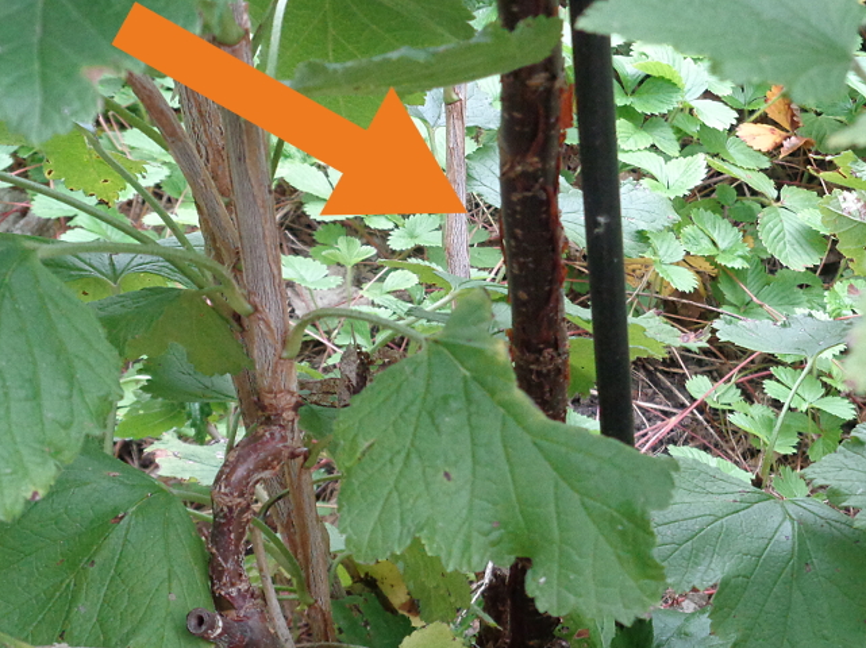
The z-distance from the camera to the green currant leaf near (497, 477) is 25.6 cm.
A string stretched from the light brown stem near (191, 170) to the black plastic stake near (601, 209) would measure 10.7 cm.
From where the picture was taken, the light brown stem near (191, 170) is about 28.9 cm away.
